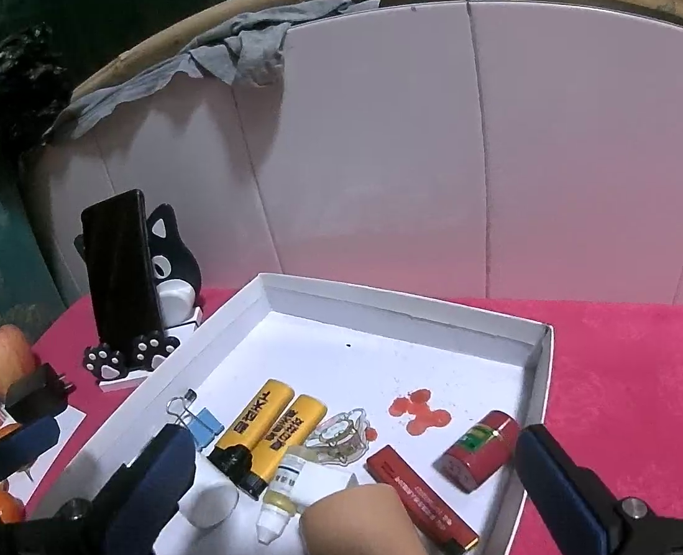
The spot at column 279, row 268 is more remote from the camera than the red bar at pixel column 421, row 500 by 20.8 centimeters.
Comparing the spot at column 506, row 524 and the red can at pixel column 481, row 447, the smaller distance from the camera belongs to the spot at column 506, row 524.
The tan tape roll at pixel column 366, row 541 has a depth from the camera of 12.9 centimeters.
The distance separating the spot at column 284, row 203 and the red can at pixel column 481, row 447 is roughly 25.5 centimeters.
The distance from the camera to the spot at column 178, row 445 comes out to 9.5 centimeters.
